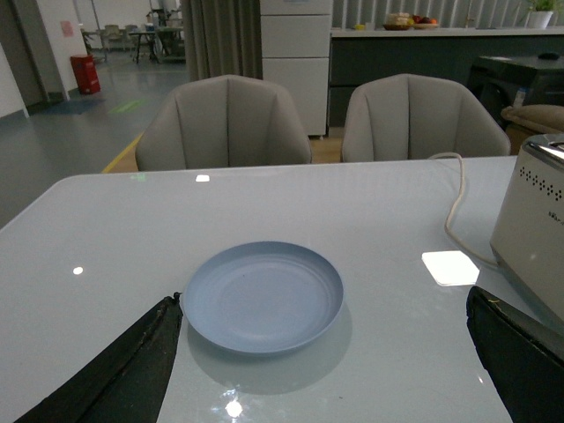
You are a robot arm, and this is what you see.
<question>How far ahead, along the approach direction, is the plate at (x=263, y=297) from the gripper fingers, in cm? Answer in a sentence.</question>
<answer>The approach-axis offset between the TCP and the plate at (x=263, y=297) is 26.5 centimetres.</answer>
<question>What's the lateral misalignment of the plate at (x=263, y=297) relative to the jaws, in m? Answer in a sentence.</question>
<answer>The horizontal offset in the image from the tool tip to the plate at (x=263, y=297) is 0.033 metres left.</answer>
